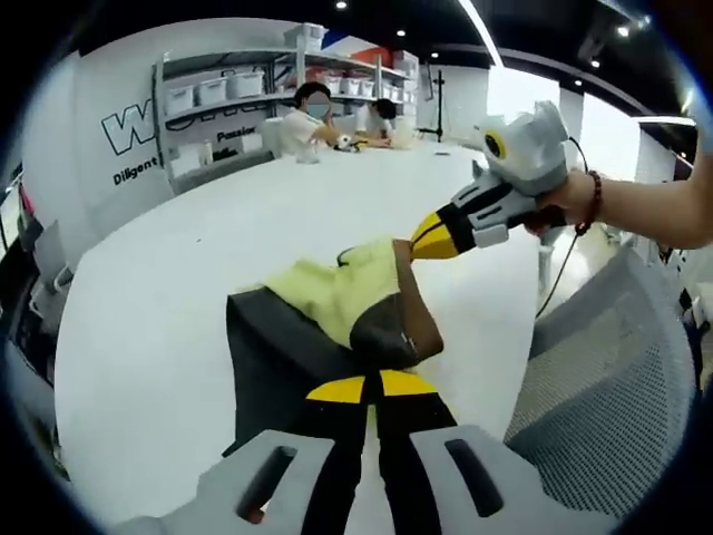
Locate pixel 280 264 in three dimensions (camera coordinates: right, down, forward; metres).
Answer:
(-0.126, -0.004, 0.349)

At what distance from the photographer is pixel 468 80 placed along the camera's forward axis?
374.8 centimetres

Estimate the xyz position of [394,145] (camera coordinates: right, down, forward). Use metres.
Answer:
(0.208, -0.760, 1.331)

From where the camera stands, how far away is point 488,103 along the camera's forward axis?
3.796 metres

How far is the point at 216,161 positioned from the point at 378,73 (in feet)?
9.068

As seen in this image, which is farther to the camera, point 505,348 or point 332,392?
point 505,348

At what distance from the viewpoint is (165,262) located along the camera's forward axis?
0.359 meters

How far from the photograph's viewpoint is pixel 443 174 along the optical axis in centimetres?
79.0

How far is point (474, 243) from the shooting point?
0.192 m

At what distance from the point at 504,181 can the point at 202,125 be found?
9.365ft

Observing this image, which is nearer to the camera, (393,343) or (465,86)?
(393,343)

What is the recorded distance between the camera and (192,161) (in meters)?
1.476

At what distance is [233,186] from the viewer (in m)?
0.735

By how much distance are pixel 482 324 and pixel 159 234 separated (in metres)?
0.744

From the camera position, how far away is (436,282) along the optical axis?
31.5 centimetres

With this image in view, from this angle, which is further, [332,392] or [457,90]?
[457,90]

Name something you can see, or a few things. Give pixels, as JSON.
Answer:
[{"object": "grey mesh chair", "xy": [602, 379]}]

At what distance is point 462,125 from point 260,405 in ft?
19.513
